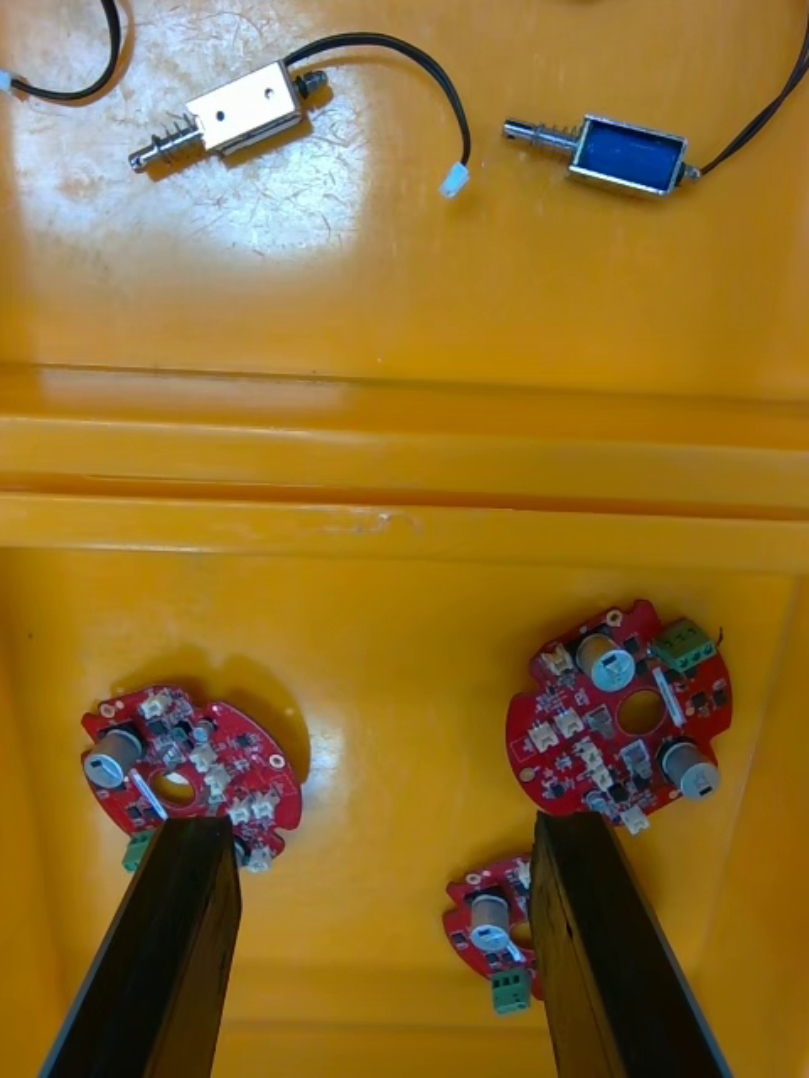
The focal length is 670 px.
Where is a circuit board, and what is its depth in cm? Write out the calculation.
Pixel: (568, 743)
Opposite edges: (531, 798), (702, 633)
Apparent size = √((702 − 531)² + (798 − 633)²) = 238 px
Physical size ≈ 9.1 cm
Distance from the camera = focal length × physical size / apparent size = 670 × 9.1 / 238 = 25.6 cm
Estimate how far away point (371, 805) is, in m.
0.278
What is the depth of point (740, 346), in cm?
21.9
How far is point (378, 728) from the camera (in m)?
0.266
